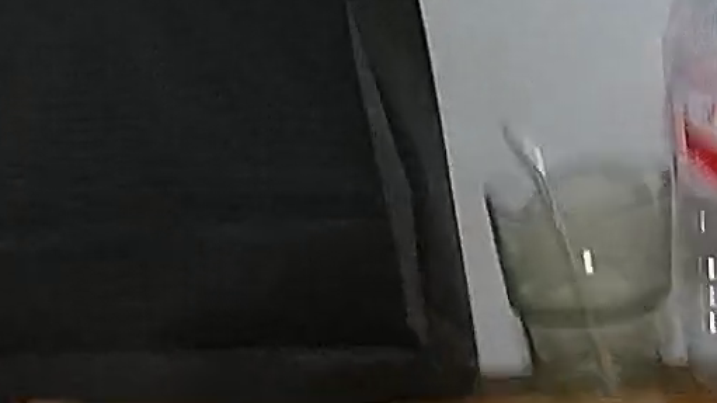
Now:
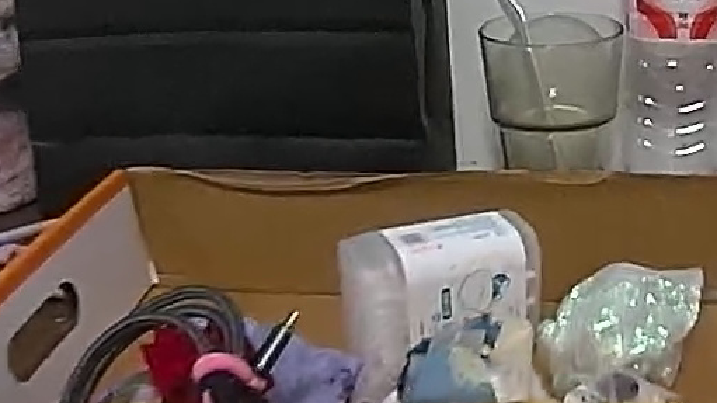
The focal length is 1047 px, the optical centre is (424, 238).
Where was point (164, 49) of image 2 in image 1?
[88, 249]
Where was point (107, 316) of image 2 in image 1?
out of view
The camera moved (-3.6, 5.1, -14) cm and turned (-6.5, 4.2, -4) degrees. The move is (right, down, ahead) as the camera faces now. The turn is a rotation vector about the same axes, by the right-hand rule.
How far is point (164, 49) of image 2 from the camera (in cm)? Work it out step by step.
In image 1: (88, 249)
Lens distortion: too large to triangulate
Depth: about 59.7 cm
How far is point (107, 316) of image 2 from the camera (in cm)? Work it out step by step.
In image 1: out of view, so can't triangulate
Depth: about 52.0 cm
